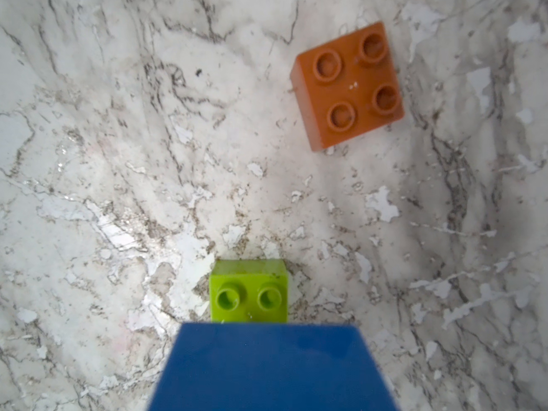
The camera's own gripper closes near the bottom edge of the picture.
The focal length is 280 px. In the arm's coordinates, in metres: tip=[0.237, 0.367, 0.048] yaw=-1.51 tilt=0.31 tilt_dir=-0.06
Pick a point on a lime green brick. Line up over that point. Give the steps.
Lime green brick: at (248, 283)
Spot straight below the gripper: (252, 327)
Error right in the picture ≈ -0.002 m
Error up in the picture ≈ 0.028 m
Picture right, in the arm's axes = (cos(yaw), sin(yaw)) = (cos(-1.51), sin(-1.51)) = (0.061, -0.998)
Picture up, in the arm's axes = (-sin(yaw), cos(yaw)) = (0.998, 0.061)
Move = error right × picture right + error up × picture up = -0.002 × (0.061, -0.998) + 0.028 × (0.998, 0.061) = (0.028, 0.004) m
Goal = tip + move = (0.237, 0.367) + (0.028, 0.004) = (0.265, 0.371) m
Length of the move = √(0.028² + 0.004²) = 0.028 m
Lined up already (within 0.02 m)? 0.028 ≥ 0.02, so no
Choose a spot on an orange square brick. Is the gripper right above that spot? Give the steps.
Orange square brick: at (345, 85)
Spot straight below the gripper: (252, 327)
Error right in the picture ≈ 0.032 m
Error up in the picture ≈ 0.096 m
Picture right, in the arm's axes = (cos(yaw), sin(yaw)) = (cos(-1.51), sin(-1.51)) = (0.061, -0.998)
Picture up, in the arm's axes = (-sin(yaw), cos(yaw)) = (0.998, 0.061)
Move = error right × picture right + error up × picture up = 0.032 × (0.061, -0.998) + 0.096 × (0.998, 0.061) = (0.098, -0.026) m
Goal = tip + move = (0.237, 0.367) + (0.098, -0.026) = (0.335, 0.341) m
Length of the move = √(0.098² + (-0.026)²) = 0.101 m
Lined up (within 0.02 m)? 0.101 ≥ 0.02, so no
